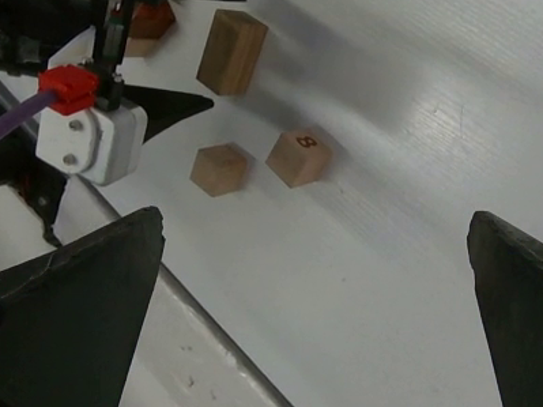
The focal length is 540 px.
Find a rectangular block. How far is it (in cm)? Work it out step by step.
Location: (236, 37)
Endpoints: (218, 94), (244, 12)
Apparent size = √((244 − 218)² + (94 − 12)²) = 86 px
Real size ≈ 6.5 cm
Distance from the camera = focal length × real size ÷ apparent size = 540 × 6.5 ÷ 86 = 40.8 cm
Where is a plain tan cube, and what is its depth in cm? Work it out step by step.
Location: (300, 157)
Endpoints: (280, 176), (318, 137)
Apparent size = √((318 − 280)² + (176 − 137)²) = 54 px
Real size ≈ 4.0 cm
Distance from the camera = focal length × real size ÷ apparent size = 540 × 4.0 ÷ 54 = 40.0 cm
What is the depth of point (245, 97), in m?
0.437
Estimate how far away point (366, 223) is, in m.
0.387
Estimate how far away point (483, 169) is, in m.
0.330
